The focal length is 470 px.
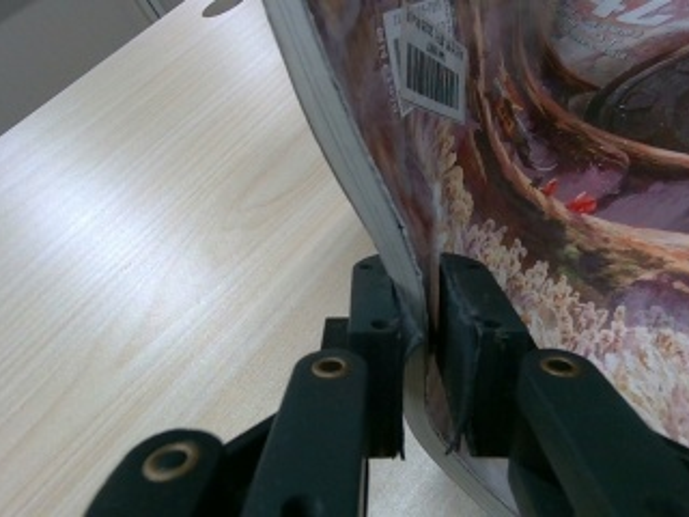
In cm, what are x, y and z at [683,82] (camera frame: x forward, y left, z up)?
(18.9, -14.5, 7.5)

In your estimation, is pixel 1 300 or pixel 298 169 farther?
pixel 1 300

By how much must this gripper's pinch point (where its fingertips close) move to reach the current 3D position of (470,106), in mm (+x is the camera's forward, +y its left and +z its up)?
(44, -25, 59)

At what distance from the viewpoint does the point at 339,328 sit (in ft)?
0.28

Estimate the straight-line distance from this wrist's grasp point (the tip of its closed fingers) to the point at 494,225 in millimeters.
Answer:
61

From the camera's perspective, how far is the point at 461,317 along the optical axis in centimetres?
7.9

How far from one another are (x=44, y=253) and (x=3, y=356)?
0.07 m

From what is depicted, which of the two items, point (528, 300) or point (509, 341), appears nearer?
point (509, 341)

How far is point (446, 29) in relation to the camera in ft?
0.41

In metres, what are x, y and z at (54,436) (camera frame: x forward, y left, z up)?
(0.190, 0.113, -0.069)

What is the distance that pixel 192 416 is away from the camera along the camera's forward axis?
171 millimetres

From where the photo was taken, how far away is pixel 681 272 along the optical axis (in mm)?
123

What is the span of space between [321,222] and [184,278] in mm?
70

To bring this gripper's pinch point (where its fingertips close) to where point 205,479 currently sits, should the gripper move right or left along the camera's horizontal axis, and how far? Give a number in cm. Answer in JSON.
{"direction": "left", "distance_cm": 3.4}

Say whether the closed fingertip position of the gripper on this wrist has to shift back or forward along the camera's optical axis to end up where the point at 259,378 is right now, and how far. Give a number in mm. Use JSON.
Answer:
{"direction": "forward", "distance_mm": 58}

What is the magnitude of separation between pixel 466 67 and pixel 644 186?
80 mm

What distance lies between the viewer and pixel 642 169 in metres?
0.17

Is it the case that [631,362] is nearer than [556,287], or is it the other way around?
[631,362]

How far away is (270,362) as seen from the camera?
17.2 cm

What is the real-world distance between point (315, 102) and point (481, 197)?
0.327 ft

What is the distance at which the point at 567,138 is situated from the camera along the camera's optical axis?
184 mm

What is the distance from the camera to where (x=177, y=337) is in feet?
0.65

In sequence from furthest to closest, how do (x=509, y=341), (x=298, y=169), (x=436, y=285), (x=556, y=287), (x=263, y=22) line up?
(x=263, y=22) > (x=298, y=169) > (x=556, y=287) > (x=436, y=285) > (x=509, y=341)

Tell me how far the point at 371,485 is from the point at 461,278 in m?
0.07

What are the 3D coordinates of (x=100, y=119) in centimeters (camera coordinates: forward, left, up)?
(38.6, 19.4, 11.1)

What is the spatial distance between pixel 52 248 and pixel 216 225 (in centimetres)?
11.9

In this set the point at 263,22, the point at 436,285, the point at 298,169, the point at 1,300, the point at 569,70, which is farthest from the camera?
the point at 263,22
